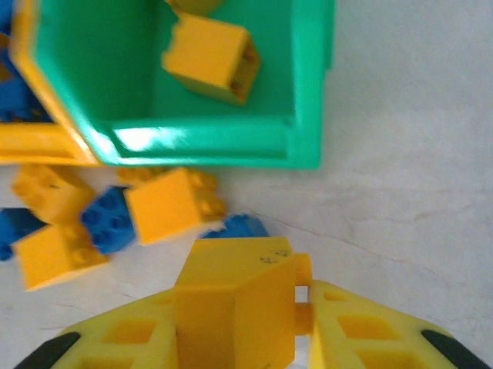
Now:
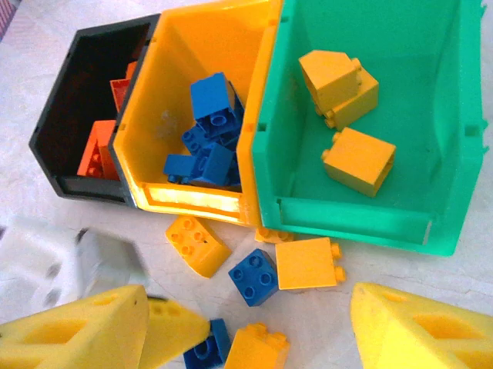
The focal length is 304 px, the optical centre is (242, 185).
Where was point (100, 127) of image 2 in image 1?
out of view
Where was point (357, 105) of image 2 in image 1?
out of view
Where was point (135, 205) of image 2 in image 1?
out of view
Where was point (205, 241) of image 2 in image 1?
[54, 186]
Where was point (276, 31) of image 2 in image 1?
out of view
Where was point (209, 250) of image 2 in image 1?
[63, 196]
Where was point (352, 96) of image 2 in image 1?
out of view
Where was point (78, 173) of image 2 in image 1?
out of view
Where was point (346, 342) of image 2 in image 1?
hidden
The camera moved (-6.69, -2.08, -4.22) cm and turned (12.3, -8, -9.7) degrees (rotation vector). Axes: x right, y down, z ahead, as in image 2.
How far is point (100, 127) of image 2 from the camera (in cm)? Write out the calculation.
Same point in image 1: out of view, so can't triangulate
Depth ~ 29.5 cm
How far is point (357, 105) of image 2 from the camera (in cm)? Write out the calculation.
Same point in image 1: out of view, so can't triangulate
Depth ~ 23.6 cm
